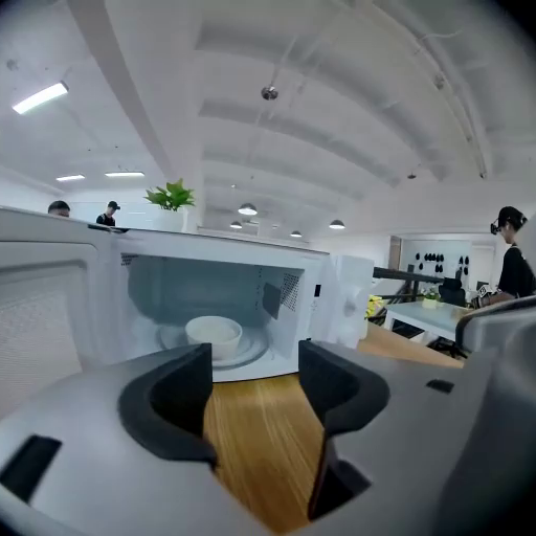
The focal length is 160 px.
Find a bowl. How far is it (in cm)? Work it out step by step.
Location: (220, 332)
Edges: (187, 338), (240, 338)
Span in pixels = 240 - 187 = 53 px
Real span ≈ 8.9 cm
Depth = focal length × real span / span in pixels = 160 × 8.9 / 53 = 26.9 cm
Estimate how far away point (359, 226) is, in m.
4.906
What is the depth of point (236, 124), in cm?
254.5
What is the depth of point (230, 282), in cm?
48.6
